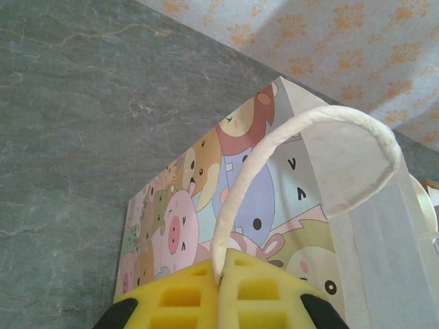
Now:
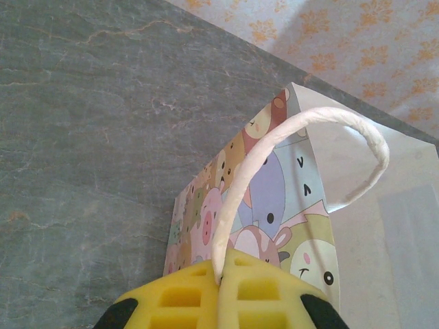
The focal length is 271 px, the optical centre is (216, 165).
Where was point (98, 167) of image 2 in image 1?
[72, 171]
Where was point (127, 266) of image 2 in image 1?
[102, 273]
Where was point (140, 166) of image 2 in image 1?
[116, 169]
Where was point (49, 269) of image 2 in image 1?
[17, 278]
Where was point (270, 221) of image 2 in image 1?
moved
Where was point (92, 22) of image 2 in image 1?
[67, 24]
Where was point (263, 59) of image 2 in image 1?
[243, 63]
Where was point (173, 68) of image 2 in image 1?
[151, 71]
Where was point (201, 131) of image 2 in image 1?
[179, 133]
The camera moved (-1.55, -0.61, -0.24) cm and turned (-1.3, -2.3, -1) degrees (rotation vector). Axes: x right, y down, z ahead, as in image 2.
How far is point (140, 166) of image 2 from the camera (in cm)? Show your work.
In image 1: (116, 169)
Lens distortion: small
With the camera's turn undone = (116, 169) rotated by (1.3, 2.3, 1) degrees = (128, 161)
Disparity in x = 128 - 140 = -12 px
Pixels from centre = 128 - 216 = -88 px
Depth = (focal length · move right - pixels from centre · move ahead) / disparity = (271 · (-1.55) - (-88) · (-0.24)) / (-12) = (-420.05 - 21.12) / (-12) = -441.17 / (-12) = 36.8 cm
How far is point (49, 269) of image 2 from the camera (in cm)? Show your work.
In image 1: (17, 278)
Lens distortion: small
With the camera's turn undone = (17, 278) rotated by (1.3, 2.3, 1) degrees = (33, 265)
Disparity in x = 33 - 49 = -16 px
Pixels from centre = 33 - 216 = -183 px
Depth = (focal length · move right - pixels from centre · move ahead) / disparity = (271 · (-1.55) - (-183) · (-0.24)) / (-16) = (-420.05 - 43.92) / (-16) = -463.97 / (-16) = 29.0 cm
